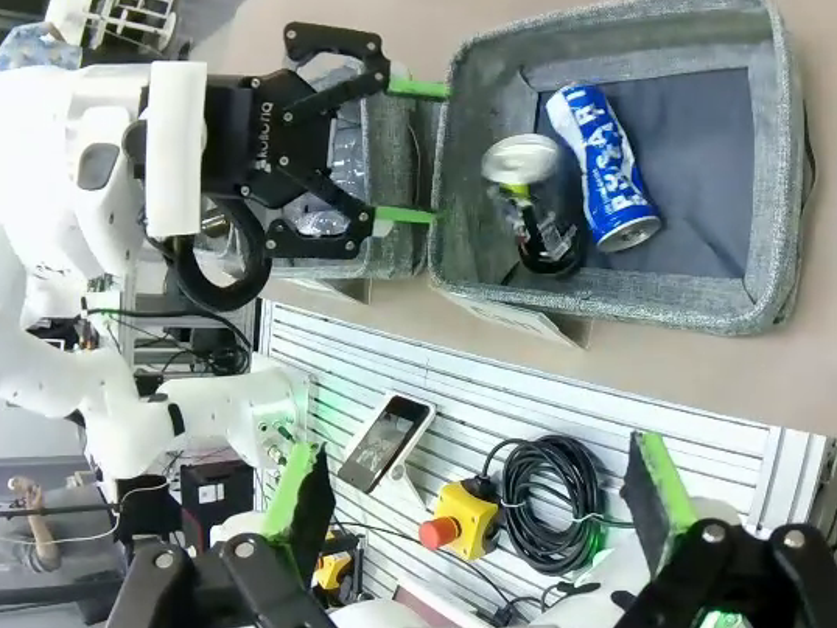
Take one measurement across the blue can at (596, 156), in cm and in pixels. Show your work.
Physical size ≈ 13.7 cm
Edge pixels: (568, 85), (633, 245)
Size in pixels = √((633 - 568)² + (245 - 85)²) = 173 px
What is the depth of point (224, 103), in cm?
26.8
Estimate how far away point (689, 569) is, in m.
0.085
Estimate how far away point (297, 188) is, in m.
0.312
